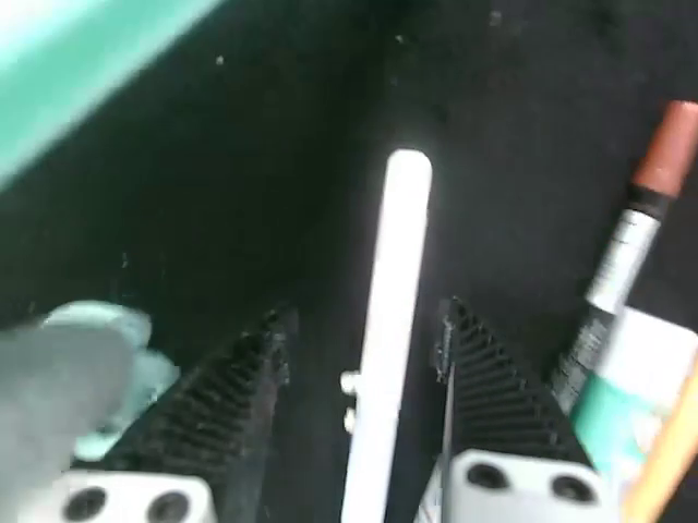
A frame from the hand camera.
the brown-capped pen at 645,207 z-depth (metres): 0.138
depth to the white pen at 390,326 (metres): 0.132
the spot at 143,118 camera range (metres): 0.133
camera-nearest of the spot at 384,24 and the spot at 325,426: spot at 384,24
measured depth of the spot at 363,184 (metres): 0.139
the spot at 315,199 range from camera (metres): 0.140
